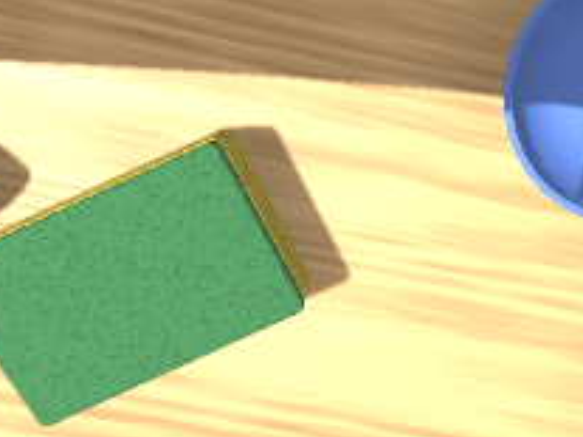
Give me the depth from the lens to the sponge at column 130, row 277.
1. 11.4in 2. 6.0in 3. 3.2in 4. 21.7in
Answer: 1
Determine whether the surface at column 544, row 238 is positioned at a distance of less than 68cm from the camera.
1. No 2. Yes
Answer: 2
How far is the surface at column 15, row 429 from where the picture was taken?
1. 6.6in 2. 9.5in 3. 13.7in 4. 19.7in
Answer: 3
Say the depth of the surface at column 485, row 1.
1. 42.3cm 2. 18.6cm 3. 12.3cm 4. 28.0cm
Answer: 4
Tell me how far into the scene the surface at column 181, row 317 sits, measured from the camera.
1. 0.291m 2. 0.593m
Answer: 1
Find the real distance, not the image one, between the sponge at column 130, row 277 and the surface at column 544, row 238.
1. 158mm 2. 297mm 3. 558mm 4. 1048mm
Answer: 1
